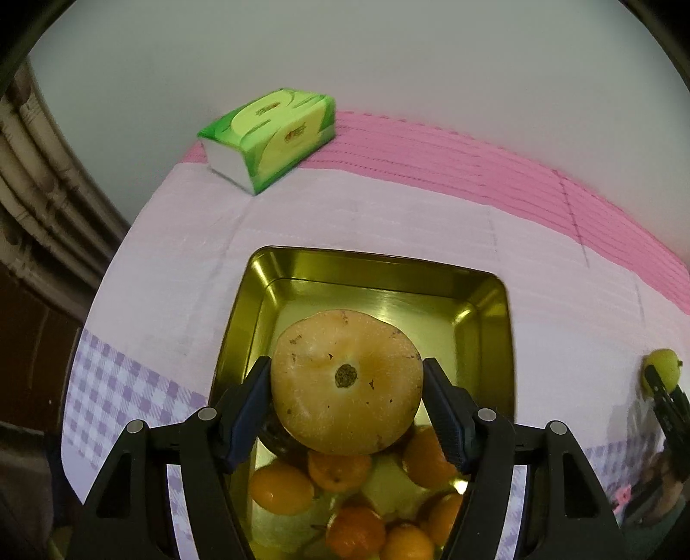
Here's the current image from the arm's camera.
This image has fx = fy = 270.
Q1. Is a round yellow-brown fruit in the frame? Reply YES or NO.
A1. YES.

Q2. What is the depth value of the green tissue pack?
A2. 21.4 cm.

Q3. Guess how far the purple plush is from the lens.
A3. No purple plush in view.

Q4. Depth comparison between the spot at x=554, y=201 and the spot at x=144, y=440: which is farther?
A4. The spot at x=554, y=201.

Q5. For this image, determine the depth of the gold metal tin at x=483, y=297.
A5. 17.7 cm.

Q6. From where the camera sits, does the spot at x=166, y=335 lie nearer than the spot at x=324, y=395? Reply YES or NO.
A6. NO.

